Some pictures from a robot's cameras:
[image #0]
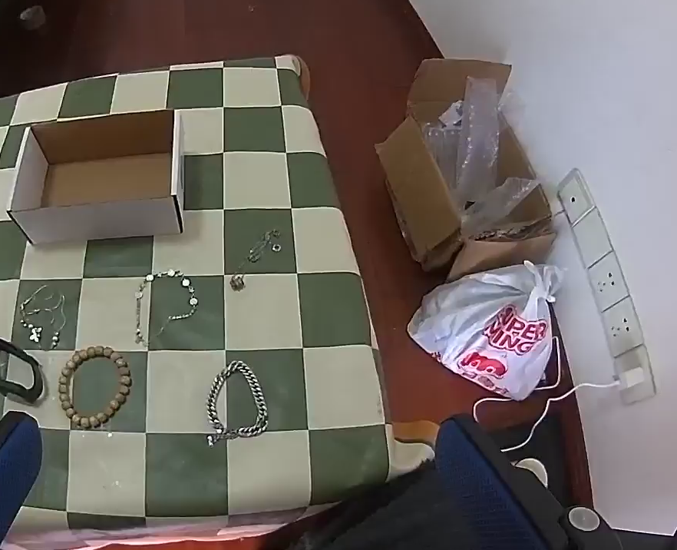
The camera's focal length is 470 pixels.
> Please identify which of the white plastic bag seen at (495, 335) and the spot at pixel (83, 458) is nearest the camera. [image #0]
The spot at pixel (83, 458).
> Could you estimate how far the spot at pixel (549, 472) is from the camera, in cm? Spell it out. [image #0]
Eighty-four centimetres.
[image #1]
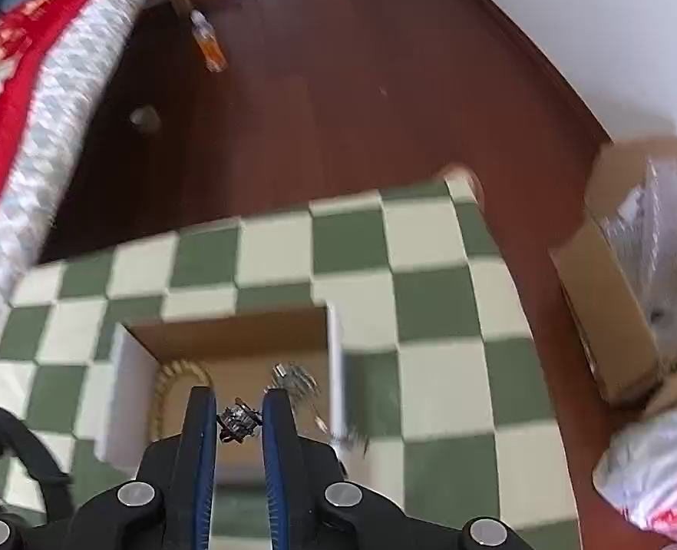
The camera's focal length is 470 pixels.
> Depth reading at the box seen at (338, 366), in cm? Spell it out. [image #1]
Thirty-one centimetres.
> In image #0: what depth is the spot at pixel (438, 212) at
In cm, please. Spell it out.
Eighty-seven centimetres.
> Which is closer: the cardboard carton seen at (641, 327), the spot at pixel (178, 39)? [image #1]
The cardboard carton seen at (641, 327).
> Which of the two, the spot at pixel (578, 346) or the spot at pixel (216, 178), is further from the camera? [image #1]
The spot at pixel (216, 178).
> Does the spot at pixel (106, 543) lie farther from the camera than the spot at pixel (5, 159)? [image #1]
No.
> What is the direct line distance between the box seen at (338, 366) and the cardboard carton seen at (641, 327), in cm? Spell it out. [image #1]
Fifty-five centimetres.
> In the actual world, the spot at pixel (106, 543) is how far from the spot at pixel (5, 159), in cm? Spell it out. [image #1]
Seventy-eight centimetres.
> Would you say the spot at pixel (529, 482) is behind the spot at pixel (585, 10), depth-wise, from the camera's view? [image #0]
No.
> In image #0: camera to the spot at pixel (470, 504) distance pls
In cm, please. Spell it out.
Nine centimetres.
